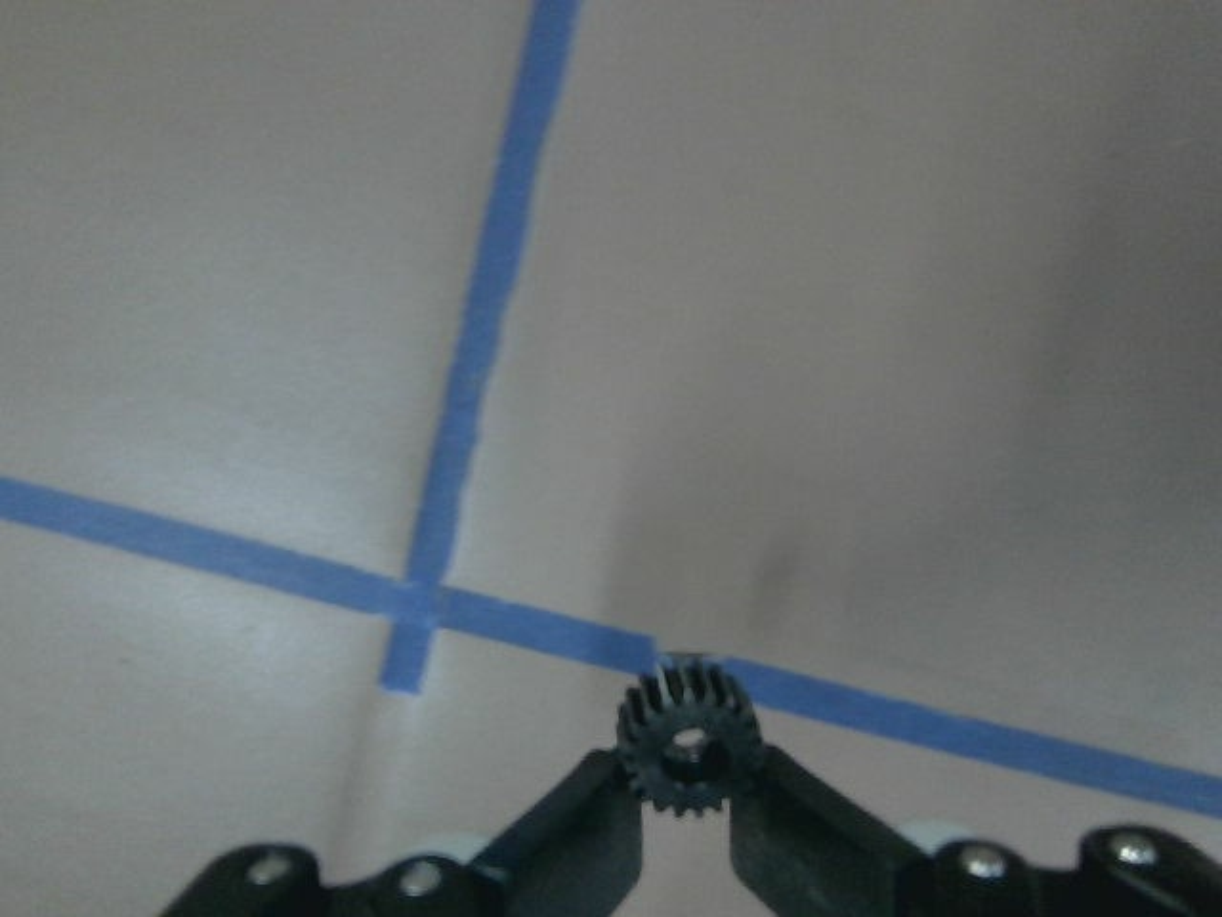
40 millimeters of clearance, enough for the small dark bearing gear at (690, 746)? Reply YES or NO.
YES
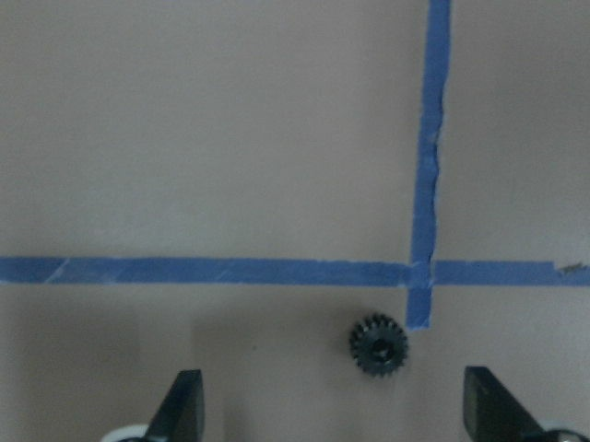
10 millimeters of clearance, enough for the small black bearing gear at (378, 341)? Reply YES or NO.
NO
